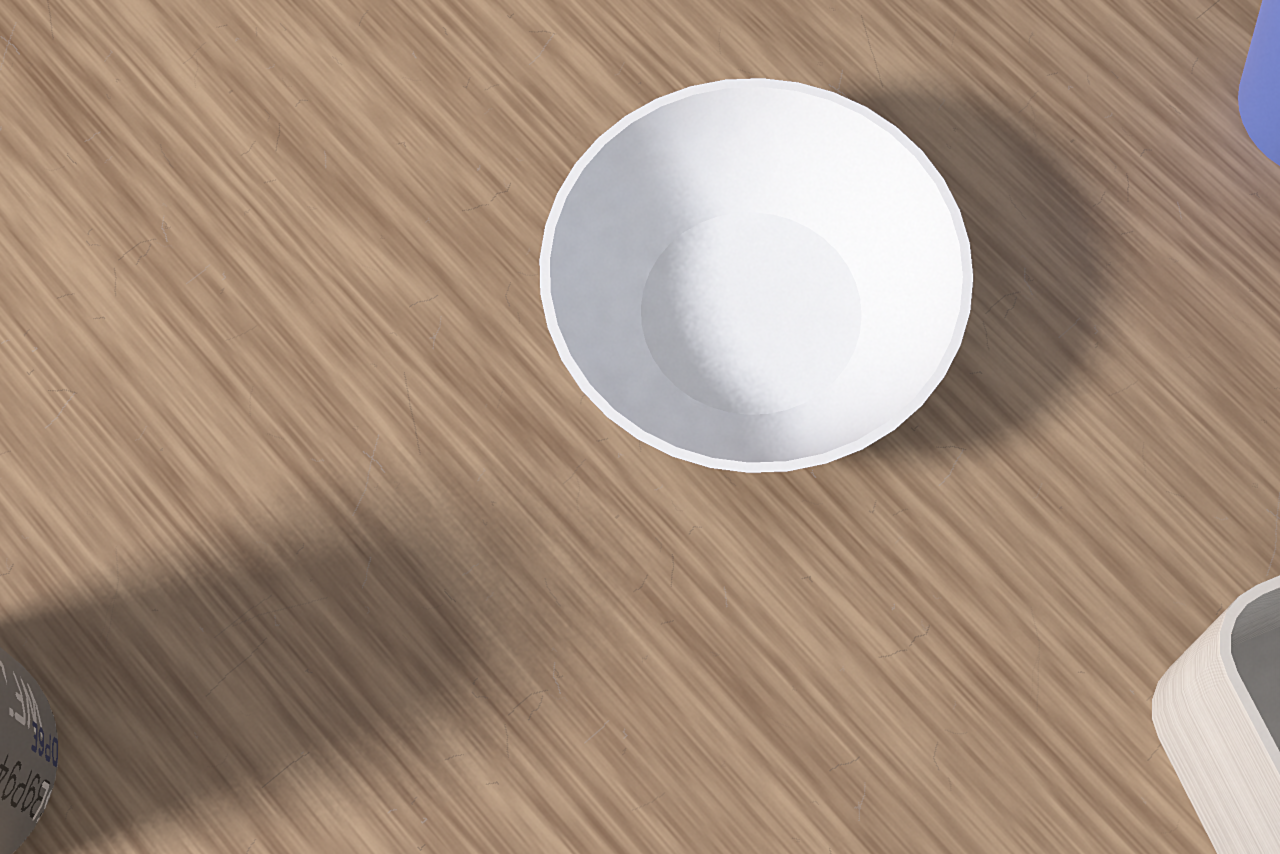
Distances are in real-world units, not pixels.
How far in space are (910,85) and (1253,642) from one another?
0.206 m

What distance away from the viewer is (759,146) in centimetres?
63.2

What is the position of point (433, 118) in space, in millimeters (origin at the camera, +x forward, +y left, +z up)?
(657, 66, 99)

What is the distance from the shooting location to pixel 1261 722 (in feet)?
1.672

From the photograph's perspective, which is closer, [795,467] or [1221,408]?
[795,467]

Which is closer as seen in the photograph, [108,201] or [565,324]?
[565,324]

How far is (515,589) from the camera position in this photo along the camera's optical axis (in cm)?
60.1

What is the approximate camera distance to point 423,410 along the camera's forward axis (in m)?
0.621

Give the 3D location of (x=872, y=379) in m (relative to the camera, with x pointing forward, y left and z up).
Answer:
(0.611, -0.069, 0.014)

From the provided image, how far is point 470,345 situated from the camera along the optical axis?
0.629 meters

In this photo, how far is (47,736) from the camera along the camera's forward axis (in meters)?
0.571

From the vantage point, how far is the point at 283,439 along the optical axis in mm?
619

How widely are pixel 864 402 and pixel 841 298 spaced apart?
1.59 inches

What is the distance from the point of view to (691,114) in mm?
623

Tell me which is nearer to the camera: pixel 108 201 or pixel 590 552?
pixel 590 552

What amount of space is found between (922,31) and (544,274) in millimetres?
162

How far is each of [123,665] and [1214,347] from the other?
1.119 ft
